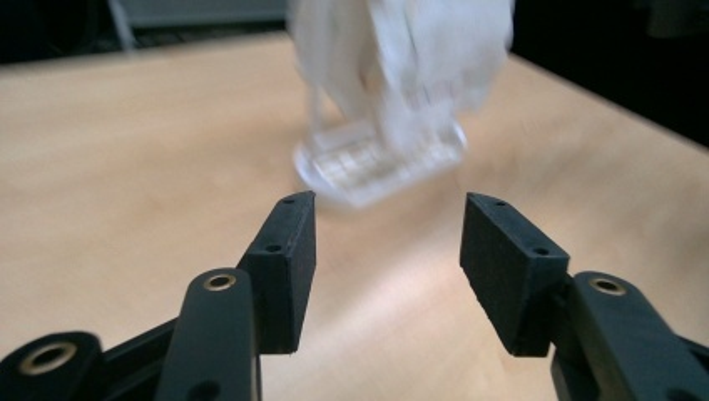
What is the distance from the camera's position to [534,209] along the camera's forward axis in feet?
1.02

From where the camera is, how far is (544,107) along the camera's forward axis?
1.493ft

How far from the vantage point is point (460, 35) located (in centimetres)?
21.9

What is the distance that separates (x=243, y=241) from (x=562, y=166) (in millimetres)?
316

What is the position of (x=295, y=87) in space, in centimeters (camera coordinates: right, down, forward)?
(-6.7, -12.7, 40.6)

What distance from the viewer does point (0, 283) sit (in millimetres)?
203

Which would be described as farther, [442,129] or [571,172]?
[571,172]

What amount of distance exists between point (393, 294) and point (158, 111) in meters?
0.28

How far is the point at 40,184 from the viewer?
0.842 ft

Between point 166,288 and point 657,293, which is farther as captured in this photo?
point 657,293

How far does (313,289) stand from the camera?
8.95 inches

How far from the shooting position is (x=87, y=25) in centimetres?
155.6

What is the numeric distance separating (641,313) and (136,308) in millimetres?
227

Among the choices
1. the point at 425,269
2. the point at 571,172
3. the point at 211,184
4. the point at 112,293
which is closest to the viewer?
the point at 112,293

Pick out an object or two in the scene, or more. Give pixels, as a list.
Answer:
- clear container (380, 159)

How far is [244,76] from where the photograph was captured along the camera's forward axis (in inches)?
16.10

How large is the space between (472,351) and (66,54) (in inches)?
82.12

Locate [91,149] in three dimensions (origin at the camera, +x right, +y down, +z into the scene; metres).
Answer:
(-0.212, -0.041, 0.289)
